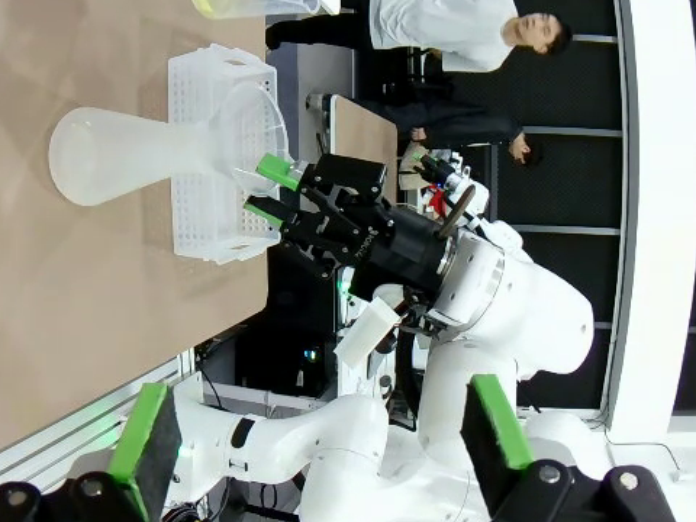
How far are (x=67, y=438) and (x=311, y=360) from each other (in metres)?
2.25

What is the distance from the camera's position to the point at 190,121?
0.65 metres

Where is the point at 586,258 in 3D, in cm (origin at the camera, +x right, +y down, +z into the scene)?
(234.4, -1.2, 480.8)

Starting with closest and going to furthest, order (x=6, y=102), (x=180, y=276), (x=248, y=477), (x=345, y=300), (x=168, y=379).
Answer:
(x=6, y=102) → (x=180, y=276) → (x=248, y=477) → (x=168, y=379) → (x=345, y=300)

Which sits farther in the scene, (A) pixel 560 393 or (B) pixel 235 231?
(A) pixel 560 393

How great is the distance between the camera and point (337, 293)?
1910 mm

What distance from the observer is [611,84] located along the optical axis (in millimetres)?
4524

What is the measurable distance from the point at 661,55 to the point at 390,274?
5023 millimetres

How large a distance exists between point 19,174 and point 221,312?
0.45 meters

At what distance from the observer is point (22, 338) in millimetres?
431

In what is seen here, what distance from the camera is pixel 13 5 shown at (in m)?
0.38

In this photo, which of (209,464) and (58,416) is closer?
(58,416)

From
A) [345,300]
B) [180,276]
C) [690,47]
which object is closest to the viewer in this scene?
[180,276]

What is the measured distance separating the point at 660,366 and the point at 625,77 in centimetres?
280.4

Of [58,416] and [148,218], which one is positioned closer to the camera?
[58,416]

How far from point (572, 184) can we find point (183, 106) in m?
4.81

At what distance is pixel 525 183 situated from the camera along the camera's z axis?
4901 millimetres

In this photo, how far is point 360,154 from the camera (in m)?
2.13

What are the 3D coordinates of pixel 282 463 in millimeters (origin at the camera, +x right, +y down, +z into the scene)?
(-103, 325, 797)

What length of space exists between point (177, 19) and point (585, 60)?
4.95 m

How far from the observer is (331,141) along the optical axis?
1.79 metres

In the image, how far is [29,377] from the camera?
439 mm

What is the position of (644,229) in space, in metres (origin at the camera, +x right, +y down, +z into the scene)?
(2.746, -0.272, 4.328)
